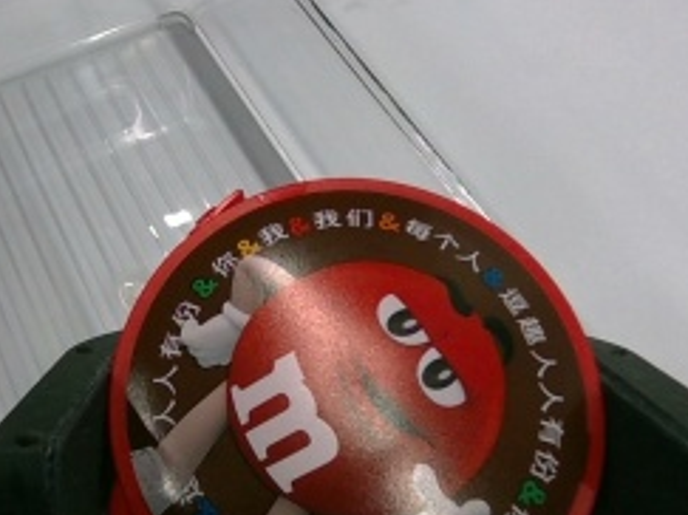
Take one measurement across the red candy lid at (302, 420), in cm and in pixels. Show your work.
True size ≈ 5.9 cm
Edge pixels: (111, 420), (598, 420)
Size in the image = 598 − 111 = 487 px
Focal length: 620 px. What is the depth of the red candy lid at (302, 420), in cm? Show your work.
Depth = focal length × true size ÷ size in the image = 620 × 5.9 ÷ 487 = 7.5 cm
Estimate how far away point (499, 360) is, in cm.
7.5
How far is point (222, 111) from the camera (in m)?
0.258
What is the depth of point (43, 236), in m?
0.231
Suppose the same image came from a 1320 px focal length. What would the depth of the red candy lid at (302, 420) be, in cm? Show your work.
Depth = focal length × true size ÷ size in the image = 1320 × 5.9 ÷ 487 = 16.0 cm
